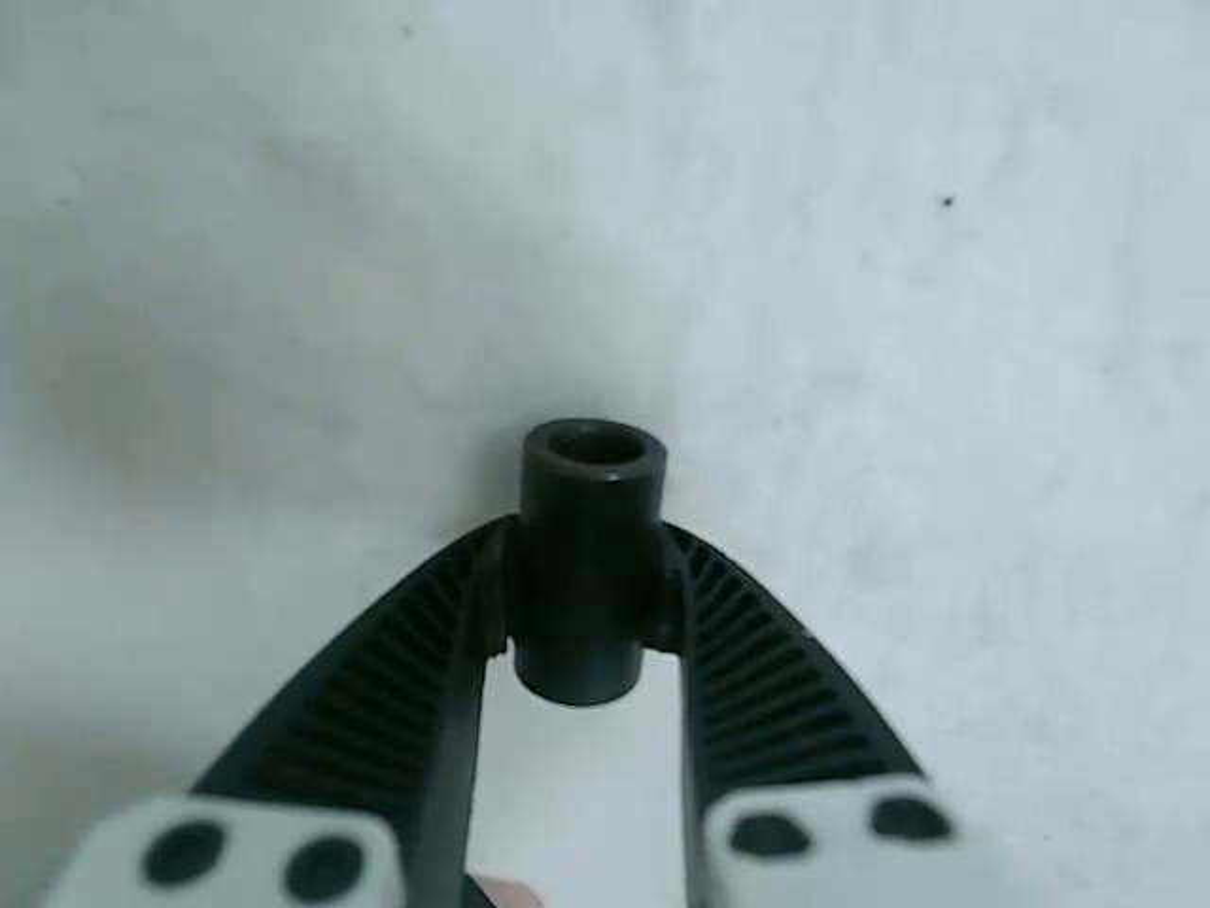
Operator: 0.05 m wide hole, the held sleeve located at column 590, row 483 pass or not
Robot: Yep.
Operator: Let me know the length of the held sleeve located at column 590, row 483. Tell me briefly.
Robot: Maybe 0.043 m.
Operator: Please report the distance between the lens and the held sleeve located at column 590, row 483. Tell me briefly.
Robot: 0.114 m.
